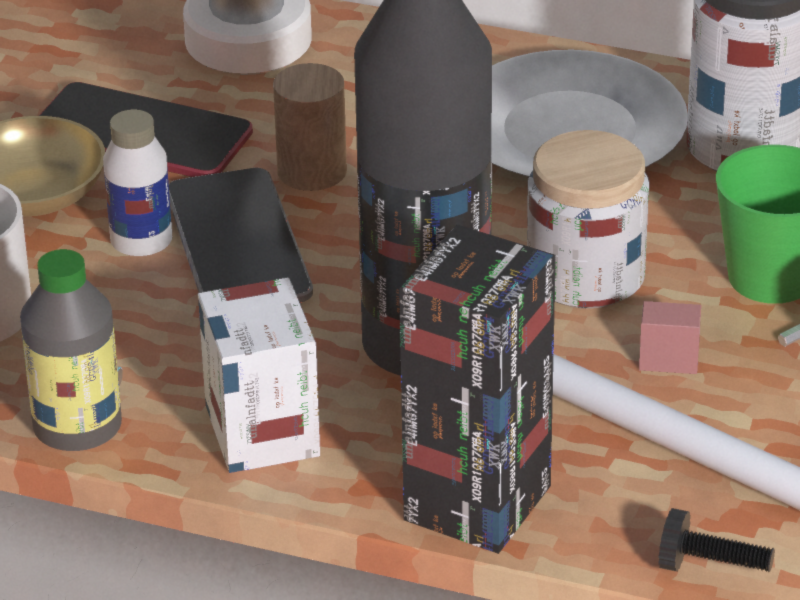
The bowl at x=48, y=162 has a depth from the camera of 2.23 m.
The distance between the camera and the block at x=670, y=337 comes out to 2.02 m.
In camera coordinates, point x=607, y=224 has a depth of 2.04 m.
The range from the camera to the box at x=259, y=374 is 1.92 m.
